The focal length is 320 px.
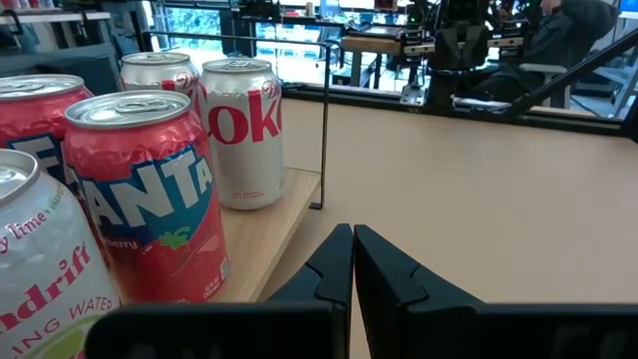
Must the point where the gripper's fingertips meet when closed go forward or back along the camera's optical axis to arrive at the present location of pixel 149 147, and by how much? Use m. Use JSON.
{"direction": "forward", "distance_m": 0.032}

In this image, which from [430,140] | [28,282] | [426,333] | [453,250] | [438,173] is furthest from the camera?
[430,140]

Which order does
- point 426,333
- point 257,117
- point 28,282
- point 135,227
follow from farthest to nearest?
point 257,117 → point 135,227 → point 28,282 → point 426,333

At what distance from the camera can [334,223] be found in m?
0.38

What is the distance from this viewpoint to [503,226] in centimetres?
38.1

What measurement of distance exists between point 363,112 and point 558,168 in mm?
396

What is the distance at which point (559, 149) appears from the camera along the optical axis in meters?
0.60

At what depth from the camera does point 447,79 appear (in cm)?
71.2

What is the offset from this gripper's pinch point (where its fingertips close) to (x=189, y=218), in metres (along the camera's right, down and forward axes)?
(-0.078, -0.001, 0.057)

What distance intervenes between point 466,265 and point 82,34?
413.9cm

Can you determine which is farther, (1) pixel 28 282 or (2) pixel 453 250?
(2) pixel 453 250

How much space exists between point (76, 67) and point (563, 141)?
354.1 centimetres

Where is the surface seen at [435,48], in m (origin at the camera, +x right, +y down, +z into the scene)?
(0.182, -0.217, 0.517)

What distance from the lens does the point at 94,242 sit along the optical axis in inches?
4.65

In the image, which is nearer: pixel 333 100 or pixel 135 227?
pixel 135 227

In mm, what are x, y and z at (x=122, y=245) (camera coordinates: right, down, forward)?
(-101, 32, 162)

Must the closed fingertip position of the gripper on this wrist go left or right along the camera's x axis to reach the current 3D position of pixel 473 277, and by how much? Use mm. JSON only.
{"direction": "right", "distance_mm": 135}

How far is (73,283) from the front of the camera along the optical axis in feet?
0.35

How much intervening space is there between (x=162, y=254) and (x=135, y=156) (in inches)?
2.18

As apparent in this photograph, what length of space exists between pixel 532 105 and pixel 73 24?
4029mm

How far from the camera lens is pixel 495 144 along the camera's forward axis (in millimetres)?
610

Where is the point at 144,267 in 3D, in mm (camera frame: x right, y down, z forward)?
(-93, 44, 168)

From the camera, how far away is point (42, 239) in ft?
0.31

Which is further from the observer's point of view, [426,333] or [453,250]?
[453,250]

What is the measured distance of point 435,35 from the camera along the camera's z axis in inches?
20.09

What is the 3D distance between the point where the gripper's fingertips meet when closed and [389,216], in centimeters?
29.1

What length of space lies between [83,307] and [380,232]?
0.29m
